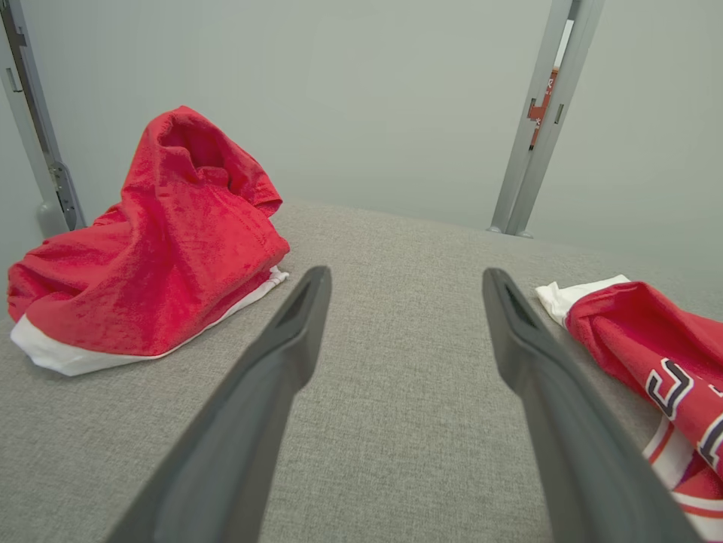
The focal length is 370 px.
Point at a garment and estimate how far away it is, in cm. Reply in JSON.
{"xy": [135, 280], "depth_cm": 22.3}
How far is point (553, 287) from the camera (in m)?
0.33
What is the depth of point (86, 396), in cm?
20.9
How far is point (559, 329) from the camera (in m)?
0.30
